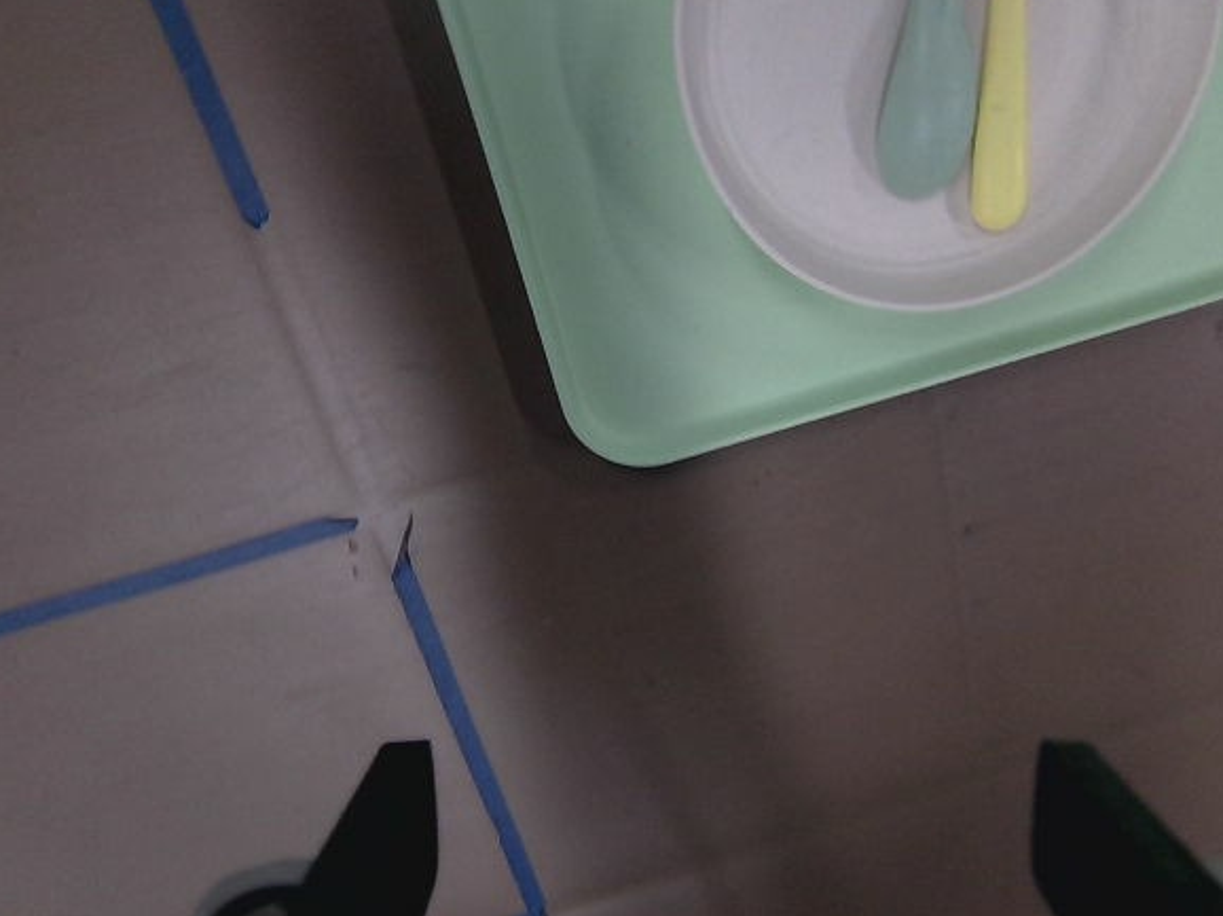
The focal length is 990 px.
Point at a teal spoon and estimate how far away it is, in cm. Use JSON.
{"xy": [925, 130], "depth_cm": 38.2}
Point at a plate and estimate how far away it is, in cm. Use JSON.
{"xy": [783, 24], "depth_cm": 36.0}
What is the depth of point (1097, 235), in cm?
40.4
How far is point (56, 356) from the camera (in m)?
0.368
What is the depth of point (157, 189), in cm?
35.3
